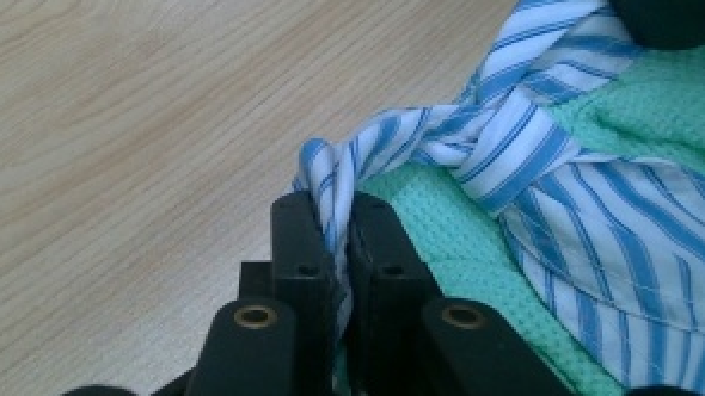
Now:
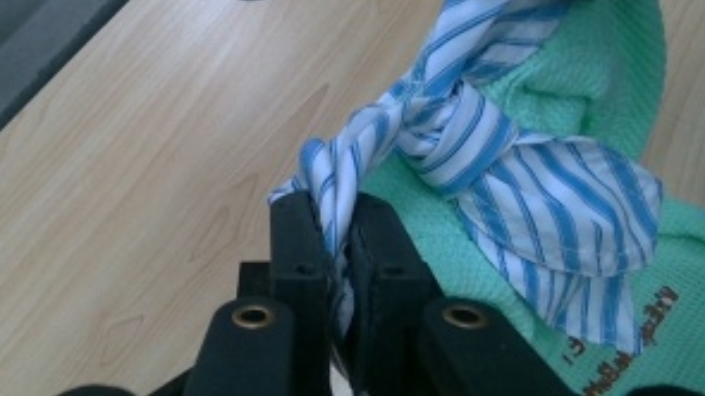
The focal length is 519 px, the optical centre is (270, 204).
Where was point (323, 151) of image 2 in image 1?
moved
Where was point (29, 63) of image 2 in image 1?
out of view
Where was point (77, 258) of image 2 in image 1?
out of view
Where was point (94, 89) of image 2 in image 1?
out of view
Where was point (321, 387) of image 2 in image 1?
on the gripper
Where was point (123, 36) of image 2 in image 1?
out of view
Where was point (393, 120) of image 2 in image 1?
moved
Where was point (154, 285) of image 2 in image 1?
out of view
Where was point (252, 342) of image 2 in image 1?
on the gripper
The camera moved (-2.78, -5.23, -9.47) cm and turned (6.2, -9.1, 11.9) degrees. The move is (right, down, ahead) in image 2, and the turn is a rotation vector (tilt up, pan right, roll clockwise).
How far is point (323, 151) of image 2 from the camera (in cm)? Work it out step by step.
In image 1: it moved, so can't triangulate
Estimated depth ≈ 9.5 cm
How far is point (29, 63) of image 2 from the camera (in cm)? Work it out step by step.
In image 1: out of view, so can't triangulate
Estimated depth ≈ 122.7 cm
